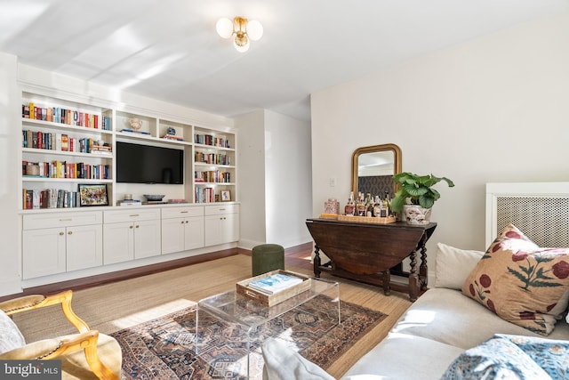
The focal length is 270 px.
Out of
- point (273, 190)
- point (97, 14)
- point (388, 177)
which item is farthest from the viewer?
point (273, 190)

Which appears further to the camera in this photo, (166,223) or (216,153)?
(216,153)

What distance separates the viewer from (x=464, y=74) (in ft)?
8.57

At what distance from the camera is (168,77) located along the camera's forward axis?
327 cm

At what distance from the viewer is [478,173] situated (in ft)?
8.36

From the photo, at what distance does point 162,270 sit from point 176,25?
9.17ft

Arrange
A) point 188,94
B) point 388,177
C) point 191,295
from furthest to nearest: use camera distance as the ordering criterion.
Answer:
point 188,94, point 388,177, point 191,295

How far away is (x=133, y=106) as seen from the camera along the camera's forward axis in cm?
373

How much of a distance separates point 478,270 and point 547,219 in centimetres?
130

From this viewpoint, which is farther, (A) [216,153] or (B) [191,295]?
(A) [216,153]

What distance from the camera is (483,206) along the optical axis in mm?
2537

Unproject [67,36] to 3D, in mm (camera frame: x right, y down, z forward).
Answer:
(-1948, -1370, 2418)

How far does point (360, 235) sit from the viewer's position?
2678 millimetres

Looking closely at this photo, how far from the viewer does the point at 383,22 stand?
2.28 metres

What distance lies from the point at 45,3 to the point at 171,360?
8.66ft

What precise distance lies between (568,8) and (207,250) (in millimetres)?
4940

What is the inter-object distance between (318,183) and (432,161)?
1.43 m

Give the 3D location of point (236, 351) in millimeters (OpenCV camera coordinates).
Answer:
(-303, 1025, 1719)

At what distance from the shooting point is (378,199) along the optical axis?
287cm

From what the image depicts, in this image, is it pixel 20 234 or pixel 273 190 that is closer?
pixel 20 234

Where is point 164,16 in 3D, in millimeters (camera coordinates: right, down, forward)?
(-946, -1371, 2135)

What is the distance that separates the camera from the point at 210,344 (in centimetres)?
179

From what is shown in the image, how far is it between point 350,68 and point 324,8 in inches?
44.6
